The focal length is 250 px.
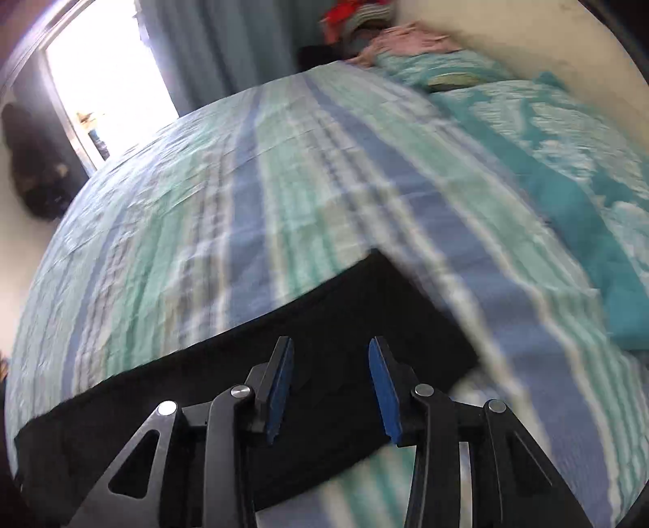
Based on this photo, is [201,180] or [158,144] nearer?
[201,180]

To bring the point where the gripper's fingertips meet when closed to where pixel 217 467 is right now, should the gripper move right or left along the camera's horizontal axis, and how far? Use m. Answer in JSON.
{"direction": "left", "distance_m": 0.028}

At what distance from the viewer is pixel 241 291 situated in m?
0.225

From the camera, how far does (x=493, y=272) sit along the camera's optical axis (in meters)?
0.181

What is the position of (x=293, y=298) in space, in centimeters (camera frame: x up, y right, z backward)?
(-1.6, -2.9, -21.0)

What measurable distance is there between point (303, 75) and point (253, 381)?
3.784 ft

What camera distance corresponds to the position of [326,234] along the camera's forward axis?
245mm

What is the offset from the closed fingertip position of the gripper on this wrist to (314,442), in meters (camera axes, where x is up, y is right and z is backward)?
(-0.070, -0.010, -0.010)

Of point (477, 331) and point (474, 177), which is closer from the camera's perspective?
point (477, 331)

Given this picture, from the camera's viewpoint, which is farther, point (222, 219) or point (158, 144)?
point (158, 144)

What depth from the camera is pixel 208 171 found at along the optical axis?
396 mm

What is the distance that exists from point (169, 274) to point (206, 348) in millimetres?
122

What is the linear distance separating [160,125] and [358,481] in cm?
289.0

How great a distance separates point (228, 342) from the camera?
195mm

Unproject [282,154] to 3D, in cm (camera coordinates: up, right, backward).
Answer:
(20.4, -7.5, -36.8)

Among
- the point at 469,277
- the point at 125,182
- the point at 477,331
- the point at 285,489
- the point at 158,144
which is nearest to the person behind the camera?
the point at 285,489

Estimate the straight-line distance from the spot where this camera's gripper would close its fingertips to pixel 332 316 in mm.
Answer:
65

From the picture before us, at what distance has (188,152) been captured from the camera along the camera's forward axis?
1.632 feet

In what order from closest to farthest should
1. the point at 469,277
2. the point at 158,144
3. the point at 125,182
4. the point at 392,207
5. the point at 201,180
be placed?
the point at 469,277, the point at 392,207, the point at 201,180, the point at 125,182, the point at 158,144

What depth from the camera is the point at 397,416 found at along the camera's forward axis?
6.8cm

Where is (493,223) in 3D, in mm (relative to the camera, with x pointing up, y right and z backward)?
(57, 168, -210)

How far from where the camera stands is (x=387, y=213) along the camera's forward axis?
24.5 centimetres

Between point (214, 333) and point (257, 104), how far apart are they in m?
0.741

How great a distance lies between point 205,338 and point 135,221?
0.335m

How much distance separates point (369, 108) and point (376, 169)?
25.2 centimetres

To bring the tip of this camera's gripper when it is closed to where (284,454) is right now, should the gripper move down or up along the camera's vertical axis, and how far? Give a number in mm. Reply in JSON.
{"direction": "down", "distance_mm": 81}

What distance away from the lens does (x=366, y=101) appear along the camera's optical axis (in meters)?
0.451
